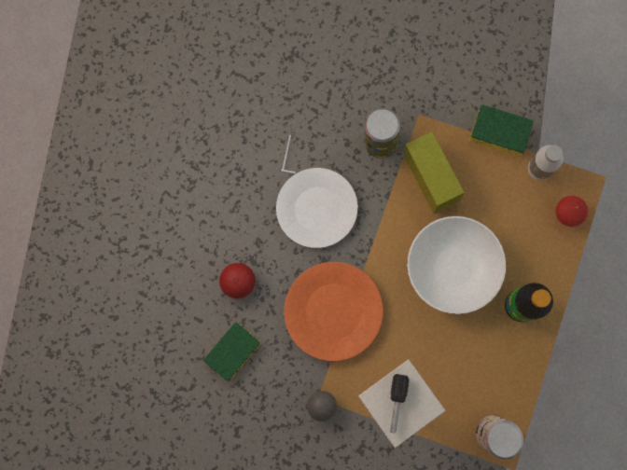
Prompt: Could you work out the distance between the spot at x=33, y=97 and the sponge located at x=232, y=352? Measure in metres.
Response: 1.33 m

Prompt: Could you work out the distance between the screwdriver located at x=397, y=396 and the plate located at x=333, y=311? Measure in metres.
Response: 0.29 m

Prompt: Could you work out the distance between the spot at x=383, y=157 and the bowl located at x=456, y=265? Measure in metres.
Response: 0.26 m

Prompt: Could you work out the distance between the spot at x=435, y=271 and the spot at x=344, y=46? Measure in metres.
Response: 0.50 m

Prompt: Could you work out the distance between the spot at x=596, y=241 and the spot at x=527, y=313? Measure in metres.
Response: 0.97 m

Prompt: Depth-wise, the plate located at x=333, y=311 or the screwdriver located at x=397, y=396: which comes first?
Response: The screwdriver

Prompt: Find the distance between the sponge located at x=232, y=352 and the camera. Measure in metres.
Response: 1.43 m

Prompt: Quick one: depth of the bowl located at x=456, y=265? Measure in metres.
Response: 1.45 m

